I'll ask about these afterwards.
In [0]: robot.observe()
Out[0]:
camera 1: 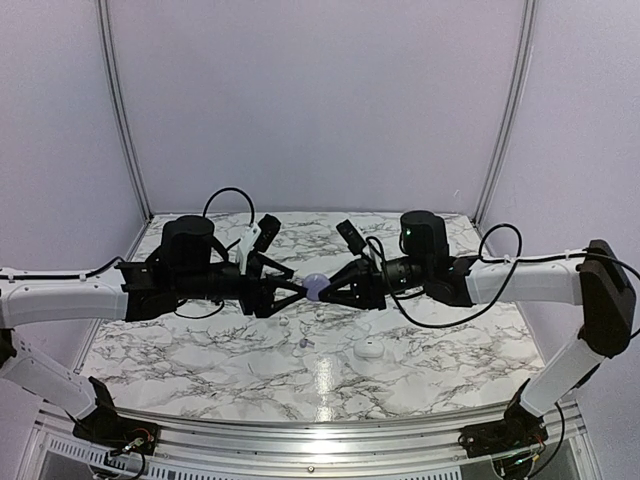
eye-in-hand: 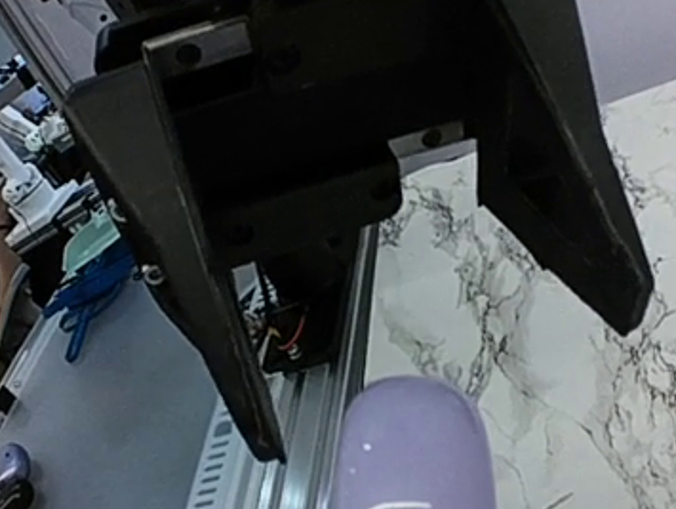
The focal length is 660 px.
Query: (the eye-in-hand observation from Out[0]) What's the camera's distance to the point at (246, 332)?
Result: 11 centimetres.
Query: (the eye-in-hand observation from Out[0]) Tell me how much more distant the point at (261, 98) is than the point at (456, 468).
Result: 8 centimetres.
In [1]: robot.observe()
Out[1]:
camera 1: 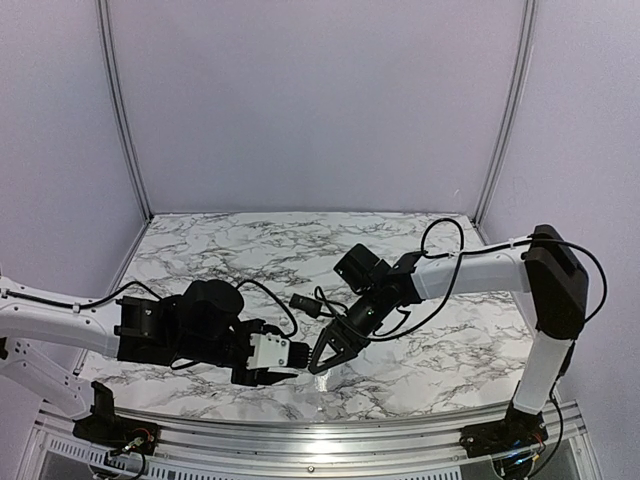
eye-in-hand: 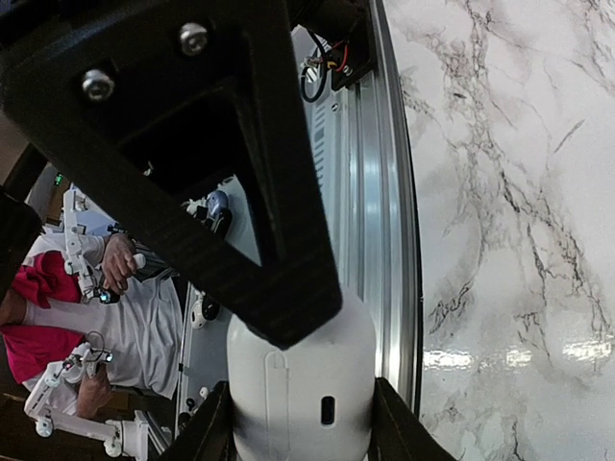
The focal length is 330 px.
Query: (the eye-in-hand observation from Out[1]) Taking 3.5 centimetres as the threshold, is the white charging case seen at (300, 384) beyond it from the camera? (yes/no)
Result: Yes.
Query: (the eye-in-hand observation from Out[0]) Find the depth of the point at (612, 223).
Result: 11 centimetres.
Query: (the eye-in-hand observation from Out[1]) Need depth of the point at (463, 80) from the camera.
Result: 22 centimetres.
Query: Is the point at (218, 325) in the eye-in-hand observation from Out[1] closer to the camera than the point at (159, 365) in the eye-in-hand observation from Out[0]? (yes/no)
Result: Yes.
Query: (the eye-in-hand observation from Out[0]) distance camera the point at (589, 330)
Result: 39 centimetres.
